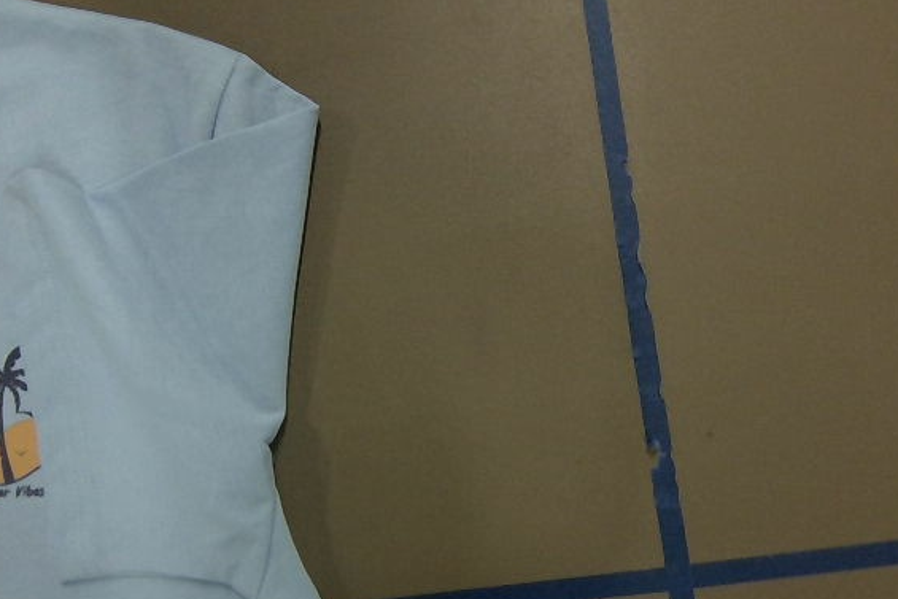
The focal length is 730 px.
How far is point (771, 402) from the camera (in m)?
0.301
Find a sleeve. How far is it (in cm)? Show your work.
Pixel: (161, 307)
Edges: (33, 378), (287, 364)
Apparent size = sqrt((287 - 33)**2 + (378 - 364)**2) = 254 px
Actual size ~ 11.7 cm
Depth = focal length * actual size / apparent size = 730 * 11.7 / 254 = 33.6 cm
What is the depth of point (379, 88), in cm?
32.7
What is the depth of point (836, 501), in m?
0.296
